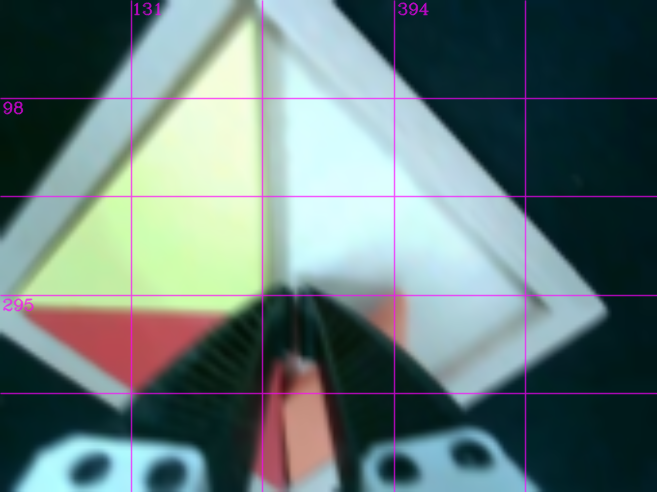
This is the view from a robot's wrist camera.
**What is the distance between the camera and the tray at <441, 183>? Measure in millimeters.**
around 123mm

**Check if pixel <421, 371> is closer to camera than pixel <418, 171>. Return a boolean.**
true

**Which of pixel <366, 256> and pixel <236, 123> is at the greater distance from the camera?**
pixel <366, 256>

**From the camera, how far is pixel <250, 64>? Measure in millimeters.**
around 109mm

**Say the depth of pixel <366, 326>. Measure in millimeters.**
around 111mm

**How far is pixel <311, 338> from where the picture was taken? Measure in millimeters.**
around 118mm

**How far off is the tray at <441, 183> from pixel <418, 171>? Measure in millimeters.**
around 7mm

